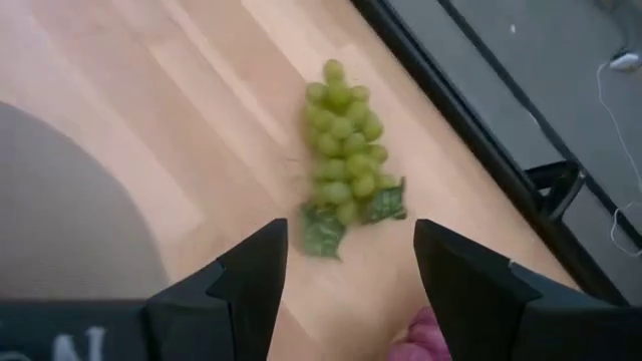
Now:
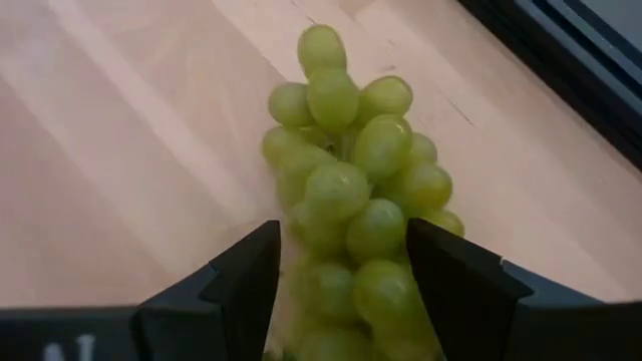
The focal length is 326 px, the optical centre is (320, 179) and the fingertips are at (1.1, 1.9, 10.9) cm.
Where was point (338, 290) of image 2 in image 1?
[338, 168]
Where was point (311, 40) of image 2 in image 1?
[330, 67]
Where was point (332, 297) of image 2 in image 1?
[335, 172]
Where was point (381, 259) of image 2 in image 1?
[358, 153]
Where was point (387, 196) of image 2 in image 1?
[360, 131]
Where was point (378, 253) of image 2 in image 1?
[357, 150]
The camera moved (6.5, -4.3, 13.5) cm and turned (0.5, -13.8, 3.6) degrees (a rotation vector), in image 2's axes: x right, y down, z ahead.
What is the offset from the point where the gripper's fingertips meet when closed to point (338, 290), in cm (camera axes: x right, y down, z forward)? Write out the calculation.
In image 1: (338, 168)
Lens distortion: small
Corrected for the turn = (338, 168) rotated by (-0.5, 13.8, -3.6) degrees = (419, 167)
Parallax in y = 167 − 290 = -123 px
Pixels from centre = 167 − 179 = -12 px
Depth = (focal length × move down − pixels from centre × move ahead) ÷ parallax = (326 × (-4.3) − (-12) × 13.5) ÷ (-123) = (-1401.8 − (-162)) ÷ (-123) = -1239.8 ÷ (-123) = 10.1 cm
Right of the camera = (x − centre x) × depth ÷ focal length = (338 − 320) × 10.1 ÷ 326 = 0.6 cm
Down from the camera = (y − centre y) × depth ÷ focal length = (290 − 179) × 10.1 ÷ 326 = 3.4 cm
From the fingertips = (right, down, depth) − fingertips = (0.6, 3.4, 10.1) − (1.1, 1.9, 10.9) = (-0.5, 1.5, -0.8) cm
If I closed now, would that point be between the fingertips? maybe
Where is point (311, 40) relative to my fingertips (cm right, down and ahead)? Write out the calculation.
In image 1: (330, 67)
Lens distortion: small
Corrected for the turn = (330, 67) rotated by (-0.5, 13.8, -3.6) degrees = (403, 63)
Parallax in x = 403 − 311 = 92 px
Pixels from centre = 403 − 320 = 83 px
Depth = (focal length × move right − pixels from centre × move ahead) ÷ parallax = (326 × 6.5 − 83 × 13.5) ÷ 92 = (2119 − 1120.5) ÷ 92 = 998.5 ÷ 92 = 10.9 cm
Right of the camera = (x − centre x) × depth ÷ focal length = (311 − 320) × 10.9 ÷ 326 = -0.3 cm
Down from the camera = (y − centre y) × depth ÷ focal length = (40 − 179) × 10.9 ÷ 326 = -4.6 cm
From the fingertips = (right, down, depth) − fingertips = (-0.3, -4.6, 10.9) − (1.1, 1.9, 10.9) = (-1.4, -6.5, 0.0) cm
If I closed now, would that point be between the fingertips? no
